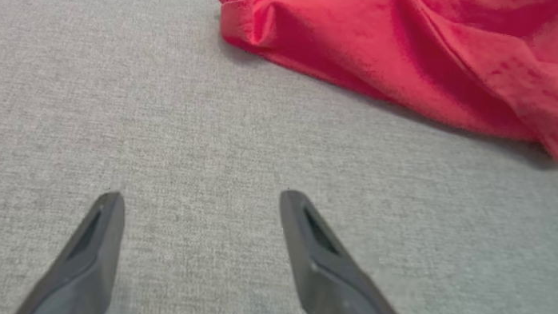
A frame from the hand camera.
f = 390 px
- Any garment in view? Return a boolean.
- true
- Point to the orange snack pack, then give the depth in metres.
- orange snack pack not visible
